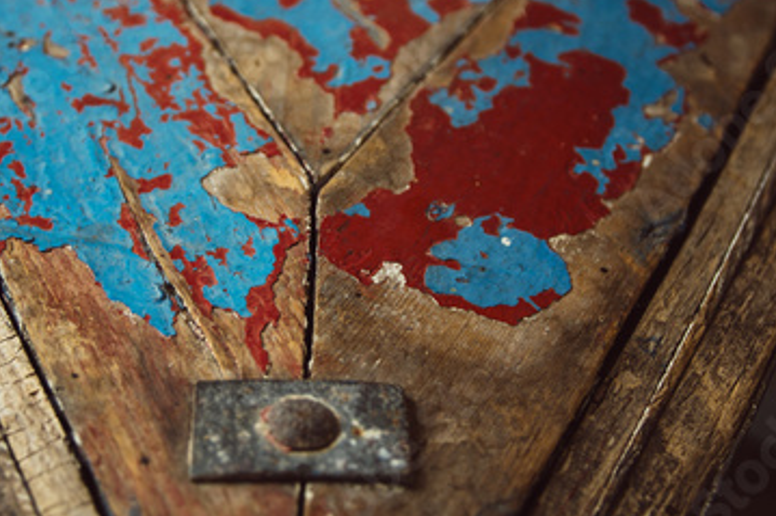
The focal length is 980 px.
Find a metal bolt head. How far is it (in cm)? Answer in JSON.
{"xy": [301, 424], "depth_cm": 24.9}
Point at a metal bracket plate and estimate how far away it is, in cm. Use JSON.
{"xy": [299, 432], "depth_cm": 24.8}
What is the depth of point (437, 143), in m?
0.323
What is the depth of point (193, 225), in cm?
29.3
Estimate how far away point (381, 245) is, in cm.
29.2
